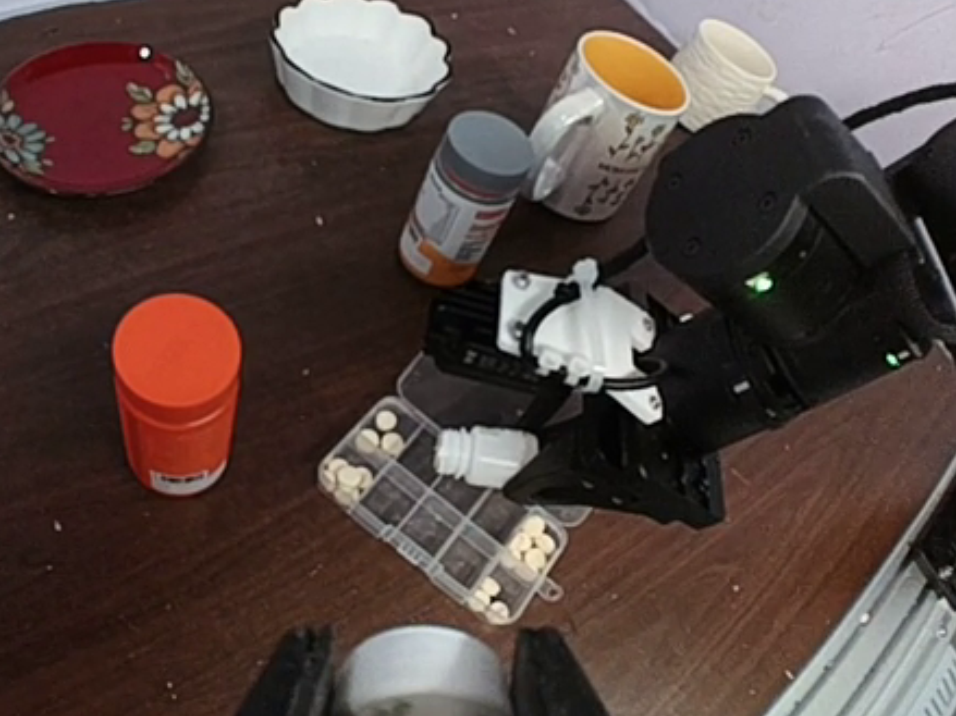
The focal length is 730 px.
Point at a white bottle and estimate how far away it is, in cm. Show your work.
Pixel: (484, 458)
Endpoints: (482, 487), (490, 426)
Apparent size = √((490 - 482)² + (487 - 426)²) = 62 px
Physical size ≈ 3.0 cm
Distance = focal length · physical size / apparent size = 730 · 3.0 / 62 = 35.3 cm
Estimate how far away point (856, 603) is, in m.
0.41
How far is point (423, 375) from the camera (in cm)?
42.7
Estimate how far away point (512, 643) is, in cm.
34.4
